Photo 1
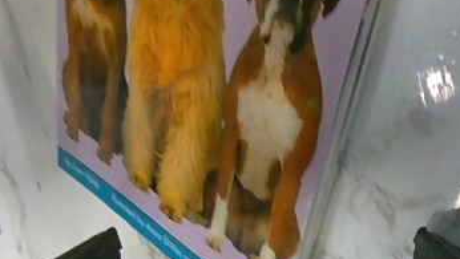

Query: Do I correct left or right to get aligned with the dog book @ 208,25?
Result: left
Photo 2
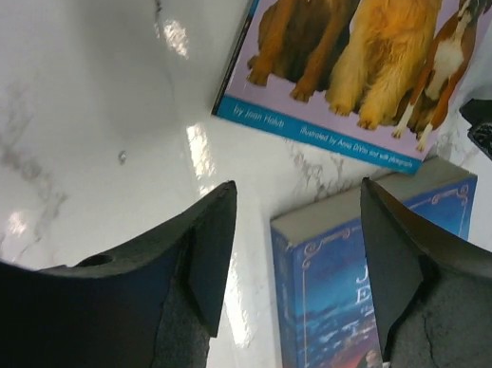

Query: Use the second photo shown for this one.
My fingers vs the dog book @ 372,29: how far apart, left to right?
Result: right by 4.0 centimetres
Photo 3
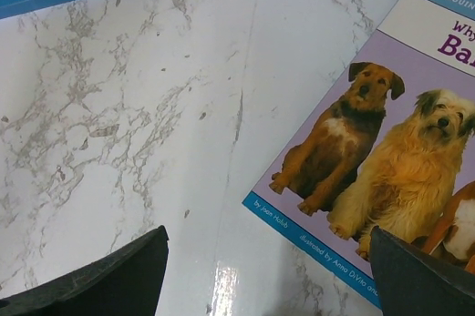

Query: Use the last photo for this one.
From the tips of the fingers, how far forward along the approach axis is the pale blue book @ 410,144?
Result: 9.6 centimetres
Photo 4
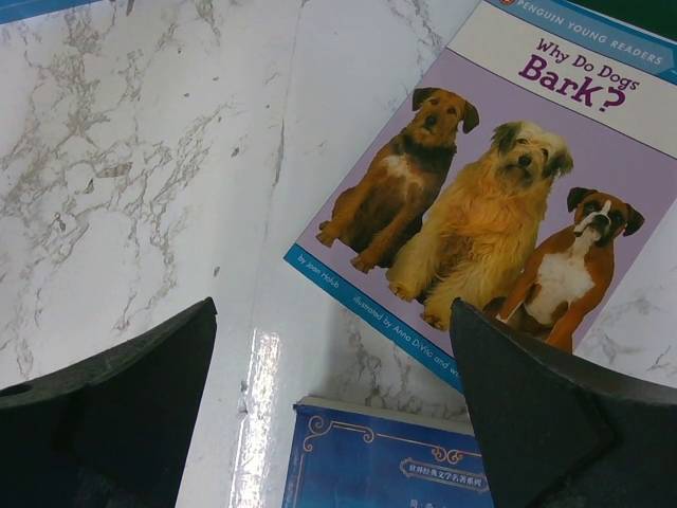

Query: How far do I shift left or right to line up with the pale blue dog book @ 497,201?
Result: right by 9.2 centimetres
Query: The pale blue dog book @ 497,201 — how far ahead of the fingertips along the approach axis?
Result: 8.9 centimetres
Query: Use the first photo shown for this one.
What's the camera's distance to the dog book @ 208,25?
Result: 16.9 centimetres
